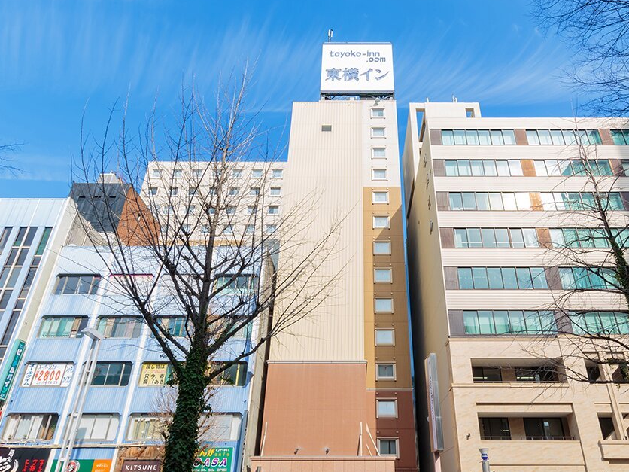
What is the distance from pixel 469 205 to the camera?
3193 cm

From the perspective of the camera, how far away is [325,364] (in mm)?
31253

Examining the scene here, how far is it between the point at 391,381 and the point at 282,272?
1316cm

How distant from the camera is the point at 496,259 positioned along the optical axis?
29376 mm

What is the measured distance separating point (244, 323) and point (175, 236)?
8.84 ft

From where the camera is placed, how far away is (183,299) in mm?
10609

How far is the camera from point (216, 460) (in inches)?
1085

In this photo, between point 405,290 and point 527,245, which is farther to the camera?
point 405,290

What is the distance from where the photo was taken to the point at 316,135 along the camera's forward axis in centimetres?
4359

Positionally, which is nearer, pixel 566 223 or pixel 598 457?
pixel 598 457

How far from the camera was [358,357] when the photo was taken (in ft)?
104

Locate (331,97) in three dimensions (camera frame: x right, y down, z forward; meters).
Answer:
(2.07, -15.54, 50.35)

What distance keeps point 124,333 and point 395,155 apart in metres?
29.3

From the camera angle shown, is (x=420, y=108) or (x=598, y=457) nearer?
(x=598, y=457)

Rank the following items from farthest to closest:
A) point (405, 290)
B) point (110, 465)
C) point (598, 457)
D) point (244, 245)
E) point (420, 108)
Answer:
1. point (420, 108)
2. point (405, 290)
3. point (110, 465)
4. point (598, 457)
5. point (244, 245)

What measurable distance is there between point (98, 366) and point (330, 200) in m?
22.0

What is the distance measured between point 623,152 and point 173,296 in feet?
116

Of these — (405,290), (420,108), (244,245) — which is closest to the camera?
(244,245)

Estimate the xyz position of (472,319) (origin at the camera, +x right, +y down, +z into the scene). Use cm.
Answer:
(1026, 541, 2764)

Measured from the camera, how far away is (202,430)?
27.1 metres

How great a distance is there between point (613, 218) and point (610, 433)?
14.0m

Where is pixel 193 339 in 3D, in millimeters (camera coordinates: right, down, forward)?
(-2901, 2534, 10897)

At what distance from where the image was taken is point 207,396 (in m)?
25.8
